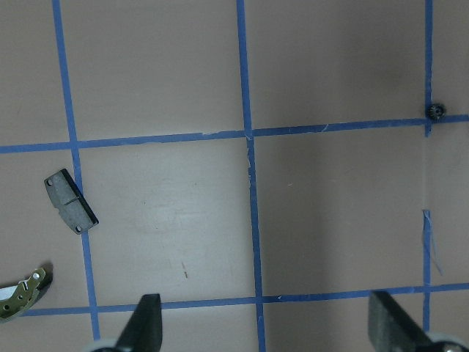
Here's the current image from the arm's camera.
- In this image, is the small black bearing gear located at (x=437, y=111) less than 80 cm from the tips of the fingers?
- yes
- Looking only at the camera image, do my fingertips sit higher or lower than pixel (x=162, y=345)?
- higher
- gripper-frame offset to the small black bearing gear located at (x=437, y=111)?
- right: 25.4 cm / up: 11.1 cm / forward: 31.1 cm
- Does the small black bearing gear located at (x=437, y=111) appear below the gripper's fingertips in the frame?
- no
